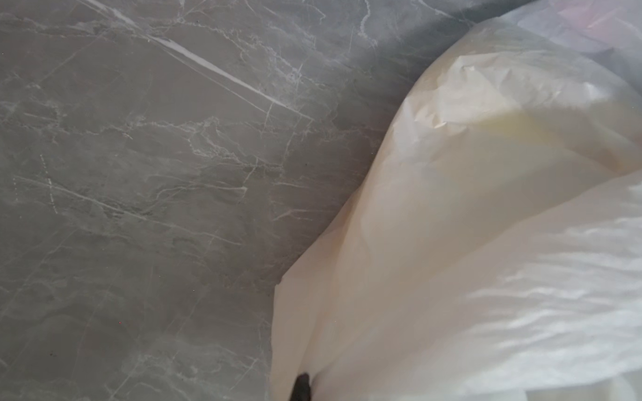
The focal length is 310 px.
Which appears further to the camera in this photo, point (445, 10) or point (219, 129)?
point (445, 10)

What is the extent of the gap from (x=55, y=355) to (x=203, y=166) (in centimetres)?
13.7

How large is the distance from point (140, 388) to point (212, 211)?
107 mm

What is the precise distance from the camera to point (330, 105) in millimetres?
241

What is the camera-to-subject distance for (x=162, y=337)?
0.188m

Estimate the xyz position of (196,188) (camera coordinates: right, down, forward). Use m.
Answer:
(-0.085, -0.007, 0.213)

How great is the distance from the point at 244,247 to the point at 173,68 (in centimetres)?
13.6

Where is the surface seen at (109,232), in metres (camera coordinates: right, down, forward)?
(-0.136, 0.020, 0.199)

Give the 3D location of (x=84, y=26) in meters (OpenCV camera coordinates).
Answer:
(-0.174, -0.119, 0.232)

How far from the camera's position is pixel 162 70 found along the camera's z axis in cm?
23.1

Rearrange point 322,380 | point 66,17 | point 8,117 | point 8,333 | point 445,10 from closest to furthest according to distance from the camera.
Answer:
point 322,380
point 8,333
point 8,117
point 66,17
point 445,10

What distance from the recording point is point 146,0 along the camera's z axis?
0.243m

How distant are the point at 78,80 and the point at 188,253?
5.54 inches

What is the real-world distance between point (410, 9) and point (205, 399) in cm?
31.1

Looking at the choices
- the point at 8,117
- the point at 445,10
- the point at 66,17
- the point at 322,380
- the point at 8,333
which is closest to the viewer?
the point at 322,380

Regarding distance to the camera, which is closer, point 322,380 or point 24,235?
point 322,380

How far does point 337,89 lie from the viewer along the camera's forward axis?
245 millimetres

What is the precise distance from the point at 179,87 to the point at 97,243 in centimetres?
11.5

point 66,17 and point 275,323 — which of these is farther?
point 66,17

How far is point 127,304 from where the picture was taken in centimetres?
19.0

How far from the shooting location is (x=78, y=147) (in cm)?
21.0

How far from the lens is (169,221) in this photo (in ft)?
0.673

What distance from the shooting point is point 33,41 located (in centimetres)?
22.4
